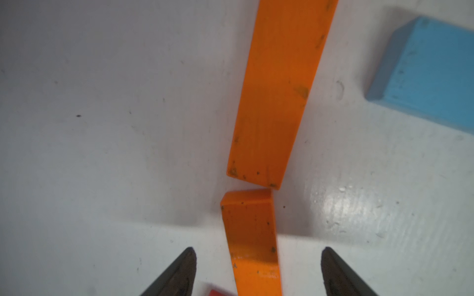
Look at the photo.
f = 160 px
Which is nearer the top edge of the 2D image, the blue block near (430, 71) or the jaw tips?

The blue block near (430, 71) is nearer the top of the 2D image than the jaw tips.

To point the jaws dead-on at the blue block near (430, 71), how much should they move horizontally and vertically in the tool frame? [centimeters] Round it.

To center the blue block near (430, 71) on the tool axis, the gripper moves 7 centimeters right and 9 centimeters up.

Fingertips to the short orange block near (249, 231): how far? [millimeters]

About 13 millimeters from the short orange block near (249, 231).

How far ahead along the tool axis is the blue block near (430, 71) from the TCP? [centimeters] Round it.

1 centimeter forward.

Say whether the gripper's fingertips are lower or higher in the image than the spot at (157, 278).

The gripper's fingertips are higher in the image.

